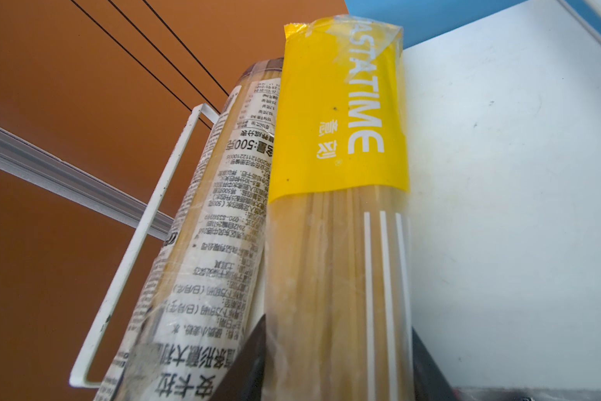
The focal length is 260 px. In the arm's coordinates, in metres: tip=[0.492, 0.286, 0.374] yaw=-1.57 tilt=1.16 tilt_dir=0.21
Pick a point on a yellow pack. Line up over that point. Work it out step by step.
Yellow pack: at (338, 234)
Spot straight below the gripper: (335, 326)
Error right in the picture ≈ 0.013 m
Error up in the picture ≈ 0.020 m
Picture right, in the arm's axes = (cos(yaw), sin(yaw)) = (cos(-1.57), sin(-1.57)) = (0.001, -1.000)
Picture up, in the arm's axes = (-sin(yaw), cos(yaw)) = (1.000, 0.001)
Move = error right · picture right + error up · picture up = 0.013 · (0.001, -1.000) + 0.020 · (1.000, 0.001) = (0.020, -0.013) m
New position = tip + move = (0.492, 0.286) + (0.020, -0.013) = (0.512, 0.273) m
Length of the move = √(0.020² + (-0.013)²) = 0.024 m
Lined up already (within 0.02 m)? 0.024 ≥ 0.02, so no
